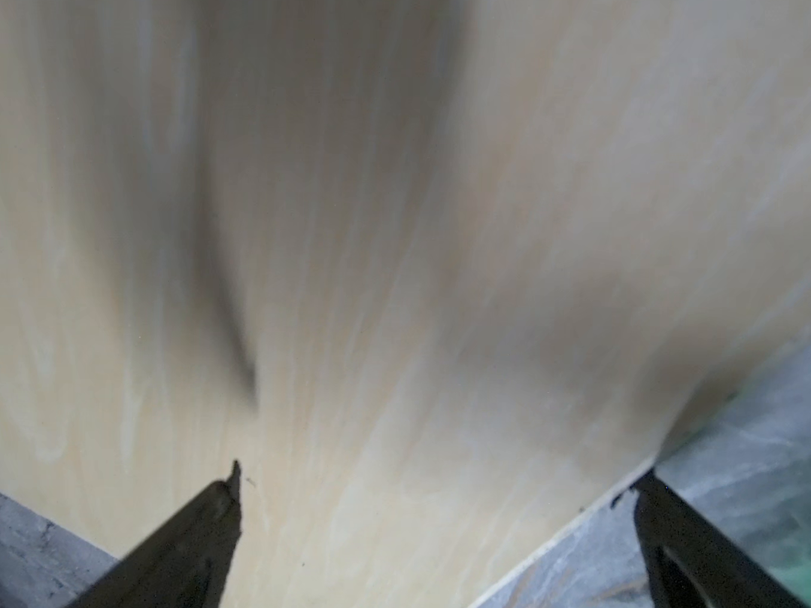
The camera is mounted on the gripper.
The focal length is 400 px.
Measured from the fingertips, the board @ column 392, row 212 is 6.5 cm away.
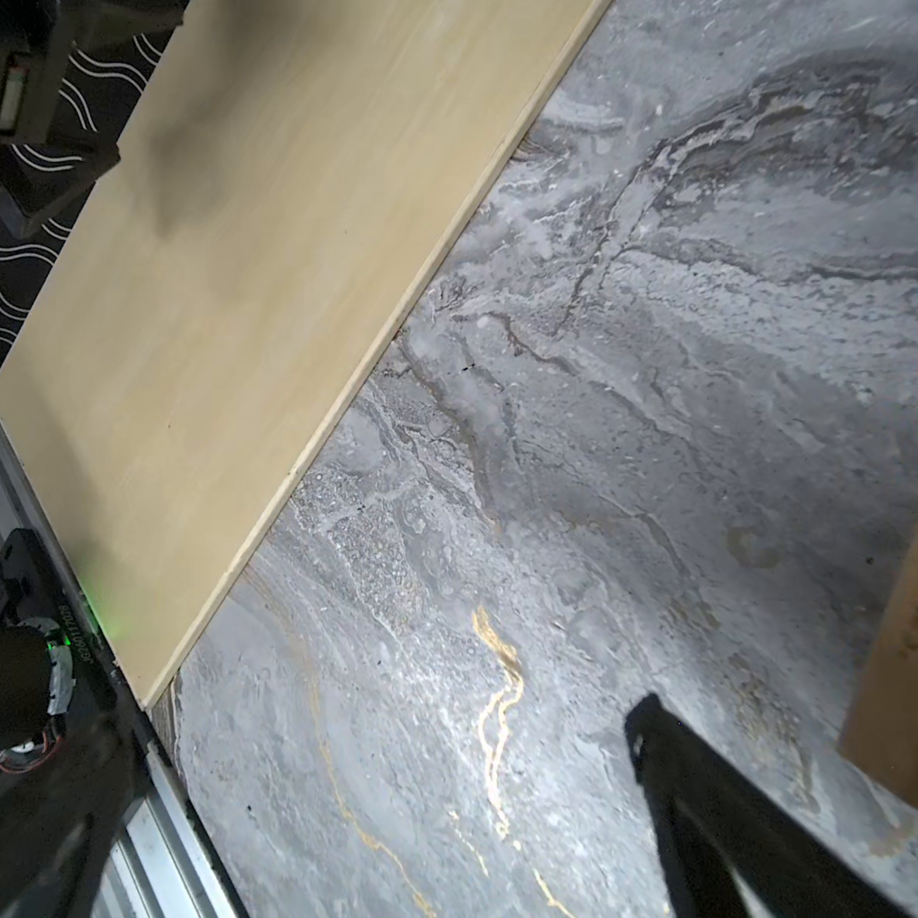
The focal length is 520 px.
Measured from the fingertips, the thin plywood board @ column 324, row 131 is 29.0 cm away.
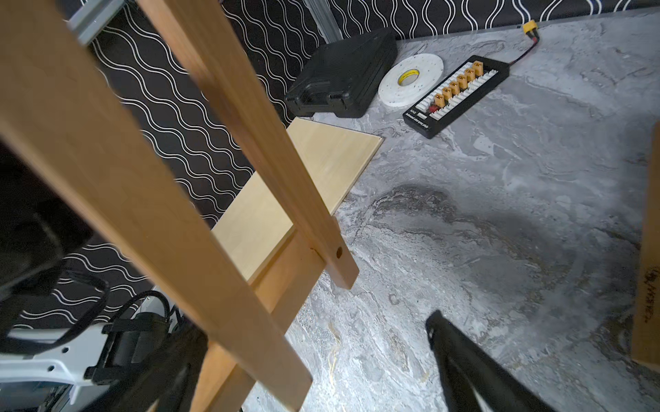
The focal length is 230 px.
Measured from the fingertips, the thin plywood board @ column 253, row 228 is 43.4 cm away.
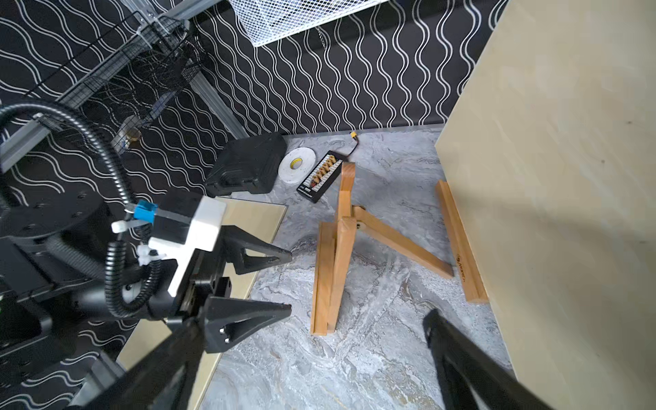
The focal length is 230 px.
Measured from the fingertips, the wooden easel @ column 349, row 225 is 12.4 cm away.
